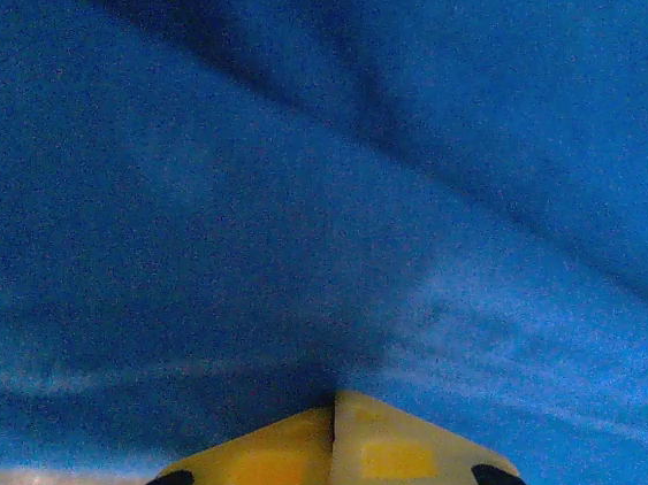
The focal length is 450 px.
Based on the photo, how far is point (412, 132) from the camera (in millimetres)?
77

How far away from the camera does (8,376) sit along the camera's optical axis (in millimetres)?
85

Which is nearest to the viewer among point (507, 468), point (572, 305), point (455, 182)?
point (507, 468)

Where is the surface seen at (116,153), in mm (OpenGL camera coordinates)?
(-32, 14, -69)

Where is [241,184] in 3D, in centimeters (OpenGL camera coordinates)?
(-1.4, 1.0, -7.6)

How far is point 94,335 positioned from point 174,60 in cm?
5.2

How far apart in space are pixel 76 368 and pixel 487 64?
0.305 feet

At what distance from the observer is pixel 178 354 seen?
0.296 feet

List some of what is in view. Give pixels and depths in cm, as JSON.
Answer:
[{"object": "blue cloth", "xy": [310, 202], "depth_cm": 8.0}]

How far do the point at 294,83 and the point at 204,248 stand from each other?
1.27 inches

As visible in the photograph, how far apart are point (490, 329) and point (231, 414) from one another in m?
0.06

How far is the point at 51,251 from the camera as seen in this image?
75 millimetres

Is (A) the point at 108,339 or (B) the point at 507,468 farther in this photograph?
(A) the point at 108,339

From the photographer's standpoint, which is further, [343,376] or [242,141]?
[343,376]

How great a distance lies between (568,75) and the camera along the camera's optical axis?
7.8 centimetres

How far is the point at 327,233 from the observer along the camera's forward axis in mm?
84

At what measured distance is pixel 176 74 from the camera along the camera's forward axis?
66 mm

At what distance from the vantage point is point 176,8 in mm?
62
